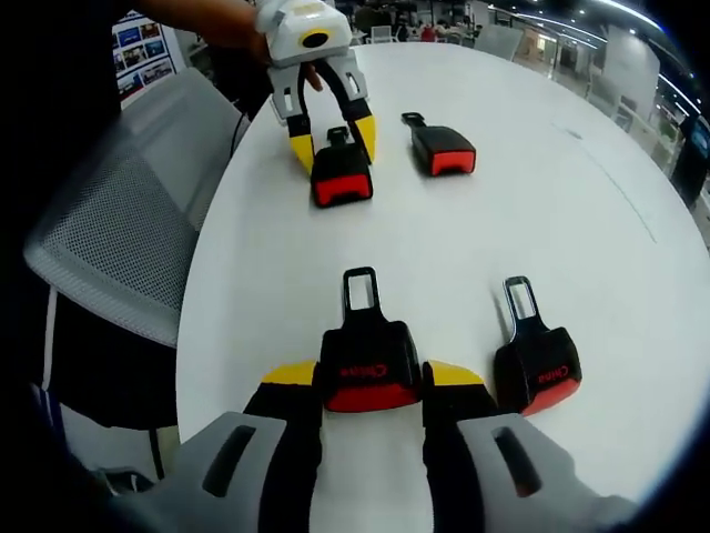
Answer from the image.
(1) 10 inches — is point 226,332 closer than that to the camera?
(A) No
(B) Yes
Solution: (B) Yes
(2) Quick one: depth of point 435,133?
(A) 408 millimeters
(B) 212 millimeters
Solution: (B) 212 millimeters
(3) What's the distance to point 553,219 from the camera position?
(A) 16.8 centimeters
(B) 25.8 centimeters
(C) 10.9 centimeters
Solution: (A) 16.8 centimeters
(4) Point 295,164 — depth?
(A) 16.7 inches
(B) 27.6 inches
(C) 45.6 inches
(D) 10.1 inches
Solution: (D) 10.1 inches
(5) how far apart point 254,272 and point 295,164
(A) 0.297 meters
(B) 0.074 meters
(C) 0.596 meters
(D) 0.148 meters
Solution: (D) 0.148 meters
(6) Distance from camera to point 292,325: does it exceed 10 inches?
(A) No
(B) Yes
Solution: (A) No
